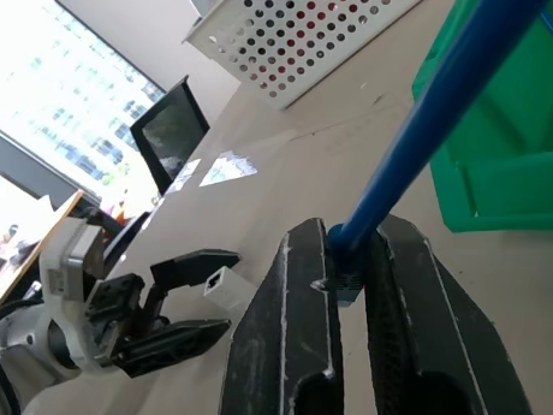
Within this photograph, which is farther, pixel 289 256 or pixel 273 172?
pixel 273 172

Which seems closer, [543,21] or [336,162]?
[543,21]

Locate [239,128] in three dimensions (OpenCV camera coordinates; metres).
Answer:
(-0.050, -0.109, 0.648)

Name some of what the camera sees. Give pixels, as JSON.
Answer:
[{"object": "cable", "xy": [462, 46]}]

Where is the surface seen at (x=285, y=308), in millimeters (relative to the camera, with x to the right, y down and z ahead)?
(1, 14, 68)

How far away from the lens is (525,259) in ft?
0.61

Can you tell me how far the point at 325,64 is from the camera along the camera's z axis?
0.49 meters

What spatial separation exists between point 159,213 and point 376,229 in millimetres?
641

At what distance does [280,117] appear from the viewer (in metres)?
0.54

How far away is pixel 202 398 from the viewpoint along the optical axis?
1.015 feet

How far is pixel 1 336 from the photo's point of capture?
0.37 meters

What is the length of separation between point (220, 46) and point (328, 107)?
146mm

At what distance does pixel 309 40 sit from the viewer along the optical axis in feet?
1.57

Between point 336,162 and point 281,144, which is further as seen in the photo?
point 281,144

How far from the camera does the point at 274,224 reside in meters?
0.38

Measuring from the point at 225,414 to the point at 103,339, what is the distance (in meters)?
0.30

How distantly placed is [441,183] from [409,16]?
305 millimetres

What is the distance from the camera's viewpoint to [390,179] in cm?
6.9
